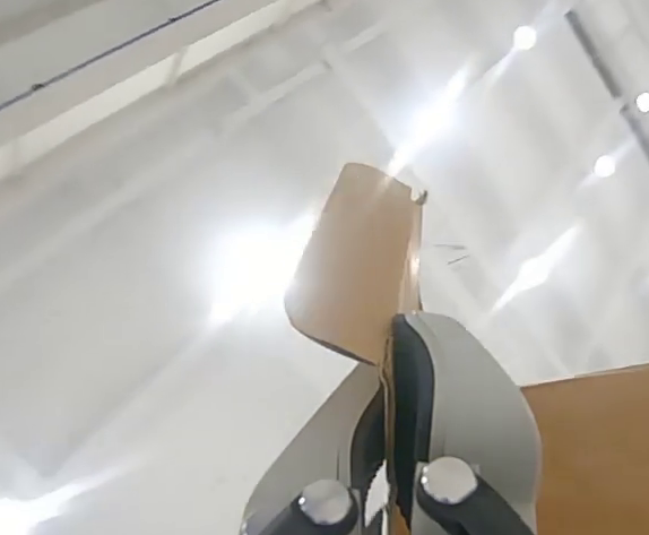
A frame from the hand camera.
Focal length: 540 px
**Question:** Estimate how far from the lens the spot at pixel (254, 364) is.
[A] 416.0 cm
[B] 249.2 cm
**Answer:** [A]

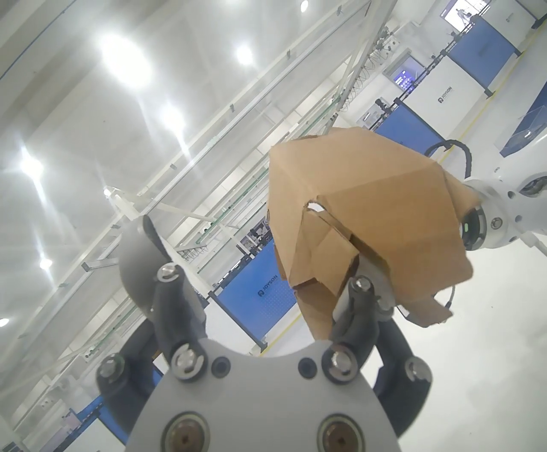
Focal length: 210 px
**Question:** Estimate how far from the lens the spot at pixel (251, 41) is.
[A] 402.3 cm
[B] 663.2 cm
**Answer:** [A]

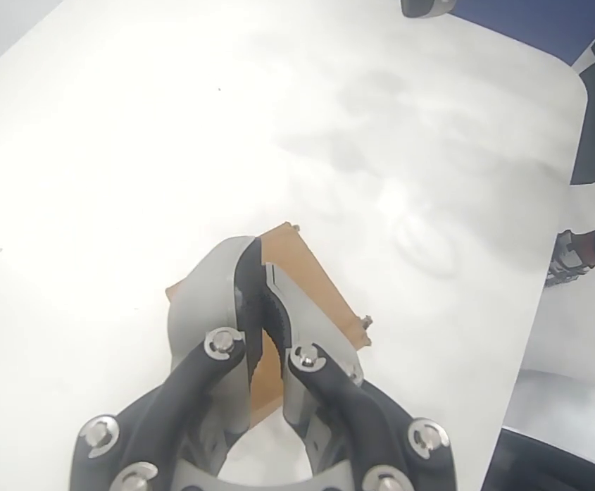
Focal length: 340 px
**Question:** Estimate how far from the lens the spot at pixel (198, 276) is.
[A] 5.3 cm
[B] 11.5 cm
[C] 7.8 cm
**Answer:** [B]

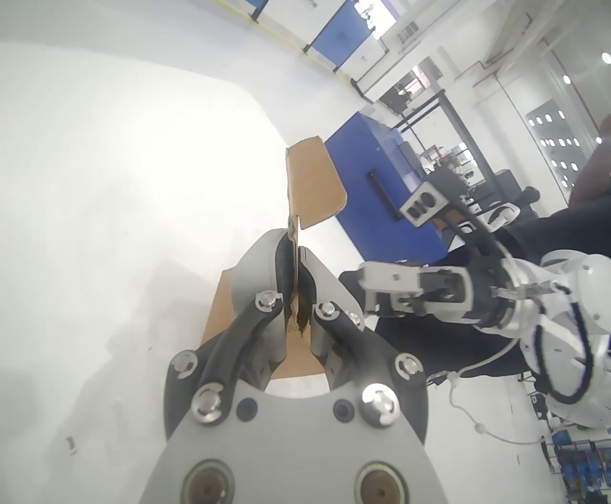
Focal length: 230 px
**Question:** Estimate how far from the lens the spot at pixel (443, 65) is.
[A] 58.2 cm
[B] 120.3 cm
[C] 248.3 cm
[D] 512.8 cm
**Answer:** [D]

